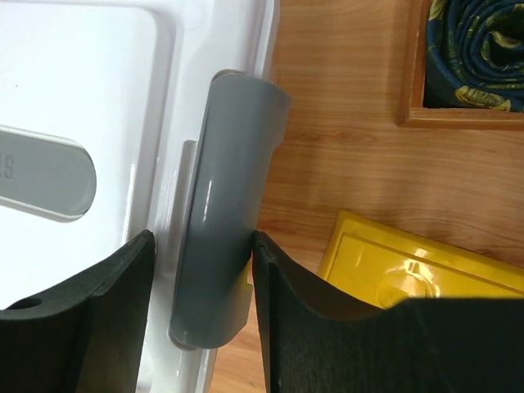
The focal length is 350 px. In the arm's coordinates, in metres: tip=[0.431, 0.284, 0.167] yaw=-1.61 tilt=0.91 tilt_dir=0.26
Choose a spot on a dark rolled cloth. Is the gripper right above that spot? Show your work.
Dark rolled cloth: at (499, 49)
Going straight down, the gripper lands at: (203, 240)
Error right in the image ≈ 0.134 m
Error up in the image ≈ 0.100 m
Image right, in the arm's axes = (cos(yaw), sin(yaw)) = (cos(-1.61), sin(-1.61)) = (-0.039, -0.999)
Image up, in the arm's axes = (-sin(yaw), cos(yaw)) = (0.999, -0.039)
Move = error right × image right + error up × image up = 0.134 × (-0.039, -0.999) + 0.100 × (0.999, -0.039) = (0.095, -0.138) m
Target = tip + move = (0.431, 0.284) + (0.095, -0.138) = (0.526, 0.146) m
Length of the move = √(0.095² + (-0.138)²) = 0.168 m
Lined up (within 0.02 m)? 0.168 ≥ 0.02, so no
